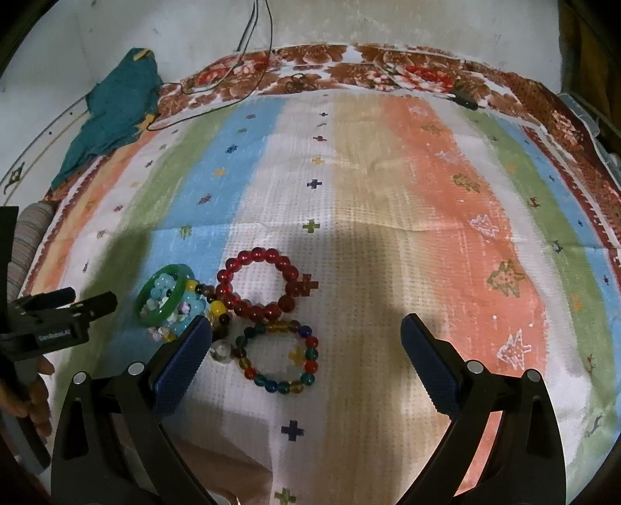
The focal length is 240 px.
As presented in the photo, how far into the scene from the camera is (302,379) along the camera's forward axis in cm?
15.0

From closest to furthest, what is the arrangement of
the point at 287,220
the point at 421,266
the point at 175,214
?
the point at 421,266 < the point at 287,220 < the point at 175,214

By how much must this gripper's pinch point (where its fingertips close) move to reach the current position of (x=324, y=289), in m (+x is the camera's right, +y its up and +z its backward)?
(0.011, 0.008, -0.061)

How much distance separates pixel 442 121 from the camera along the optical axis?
347mm

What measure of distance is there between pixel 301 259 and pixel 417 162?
20.5cm

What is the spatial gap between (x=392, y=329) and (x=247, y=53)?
922 mm

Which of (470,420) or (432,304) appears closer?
(470,420)

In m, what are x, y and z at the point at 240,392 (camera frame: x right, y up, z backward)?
(-0.052, -0.103, -0.151)

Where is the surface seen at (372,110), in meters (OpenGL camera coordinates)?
(0.117, 0.268, -0.379)

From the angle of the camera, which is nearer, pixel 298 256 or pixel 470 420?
pixel 470 420

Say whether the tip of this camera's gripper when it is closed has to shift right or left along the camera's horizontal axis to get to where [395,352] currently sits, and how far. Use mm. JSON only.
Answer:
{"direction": "right", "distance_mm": 61}

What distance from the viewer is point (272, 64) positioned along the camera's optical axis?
58.9 cm

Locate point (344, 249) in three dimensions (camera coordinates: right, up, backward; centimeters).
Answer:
(3.0, 0.4, -20.8)

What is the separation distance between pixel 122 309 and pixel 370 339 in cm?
25.2

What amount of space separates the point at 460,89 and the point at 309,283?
2.185 feet

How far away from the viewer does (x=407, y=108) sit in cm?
38.0

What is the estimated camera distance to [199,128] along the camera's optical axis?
0.419 metres

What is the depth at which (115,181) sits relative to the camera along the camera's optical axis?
1.187 feet

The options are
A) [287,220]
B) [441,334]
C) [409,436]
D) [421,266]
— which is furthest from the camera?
[287,220]

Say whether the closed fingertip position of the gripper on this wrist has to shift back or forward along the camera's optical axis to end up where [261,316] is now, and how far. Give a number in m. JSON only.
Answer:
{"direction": "forward", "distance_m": 0.052}

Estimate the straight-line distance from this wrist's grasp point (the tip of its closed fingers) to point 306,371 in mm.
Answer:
53

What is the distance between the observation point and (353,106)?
0.396 m

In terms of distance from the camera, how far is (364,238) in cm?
21.2

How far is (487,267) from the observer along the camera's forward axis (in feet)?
0.594

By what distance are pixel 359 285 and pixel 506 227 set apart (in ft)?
0.641

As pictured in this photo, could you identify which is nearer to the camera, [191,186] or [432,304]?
[432,304]

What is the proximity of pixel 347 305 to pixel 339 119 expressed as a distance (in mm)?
326
